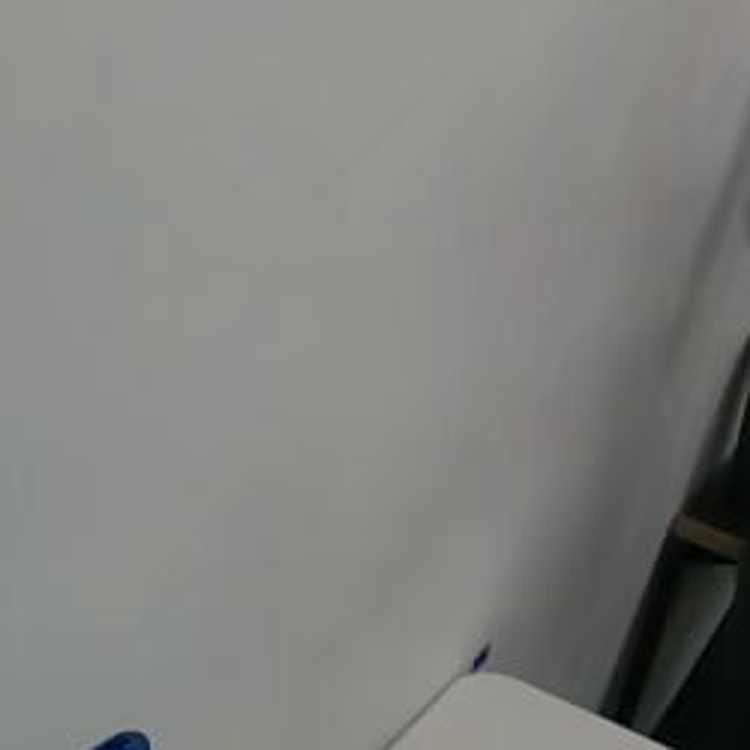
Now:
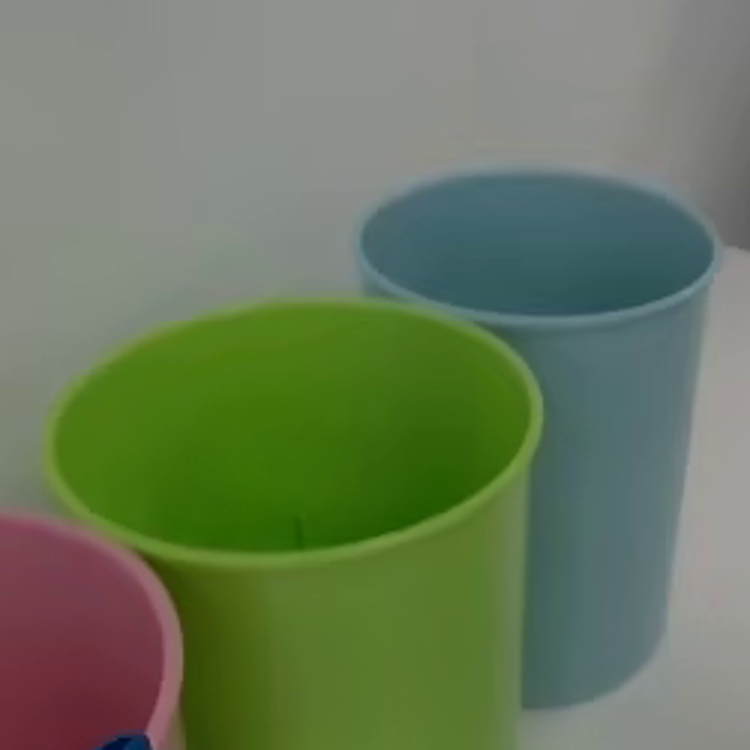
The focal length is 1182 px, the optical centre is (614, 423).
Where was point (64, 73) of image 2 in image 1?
out of view
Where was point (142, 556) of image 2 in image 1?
out of view
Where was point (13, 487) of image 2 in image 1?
out of view
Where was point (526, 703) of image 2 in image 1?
out of view
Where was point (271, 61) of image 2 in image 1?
out of view
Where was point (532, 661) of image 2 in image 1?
out of view
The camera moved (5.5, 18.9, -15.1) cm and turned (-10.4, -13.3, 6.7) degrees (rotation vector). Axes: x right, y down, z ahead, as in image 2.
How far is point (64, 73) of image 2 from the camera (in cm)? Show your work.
Match in image 1: out of view, so can't triangulate
Estimated depth ≈ 47.8 cm
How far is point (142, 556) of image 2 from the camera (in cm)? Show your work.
Match in image 1: out of view, so can't triangulate
Estimated depth ≈ 33.6 cm
